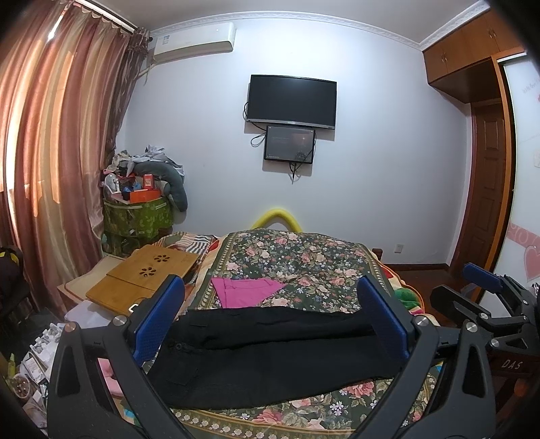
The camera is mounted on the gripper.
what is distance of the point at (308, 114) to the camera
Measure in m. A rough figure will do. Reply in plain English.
The camera's distance to the point at (308, 114) comes out to 1.5 metres.
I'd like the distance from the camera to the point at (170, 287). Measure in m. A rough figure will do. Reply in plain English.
From where the picture was taken, the point at (170, 287) is about 0.1 metres away.
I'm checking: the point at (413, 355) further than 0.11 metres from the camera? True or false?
false
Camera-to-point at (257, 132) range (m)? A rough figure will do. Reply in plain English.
The estimated depth of the point at (257, 132) from the camera is 1.7 metres.
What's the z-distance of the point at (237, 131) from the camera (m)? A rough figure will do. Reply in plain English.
The point at (237, 131) sits 1.7 metres from the camera.
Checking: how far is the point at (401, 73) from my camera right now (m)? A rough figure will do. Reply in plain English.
Relative to the camera, the point at (401, 73) sits at a depth of 1.4 metres.
